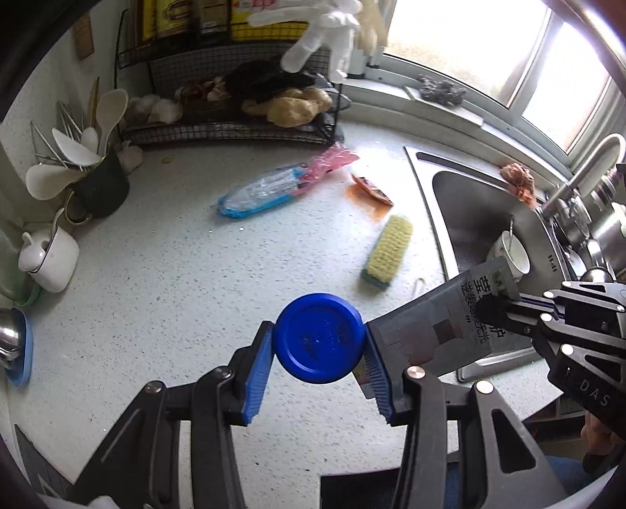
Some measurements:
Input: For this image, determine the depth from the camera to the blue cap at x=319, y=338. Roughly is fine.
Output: approximately 102 mm
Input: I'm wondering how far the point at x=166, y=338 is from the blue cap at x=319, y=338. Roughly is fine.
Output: approximately 189 mm
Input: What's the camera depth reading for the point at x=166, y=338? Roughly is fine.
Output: approximately 201 mm
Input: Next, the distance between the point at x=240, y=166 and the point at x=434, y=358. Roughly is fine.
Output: approximately 339 mm
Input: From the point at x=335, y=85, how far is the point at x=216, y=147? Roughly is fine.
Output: approximately 252 mm
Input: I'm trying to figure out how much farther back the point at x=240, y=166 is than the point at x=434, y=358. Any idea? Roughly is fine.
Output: approximately 198 mm
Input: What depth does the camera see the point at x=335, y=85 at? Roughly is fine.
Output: approximately 365 mm
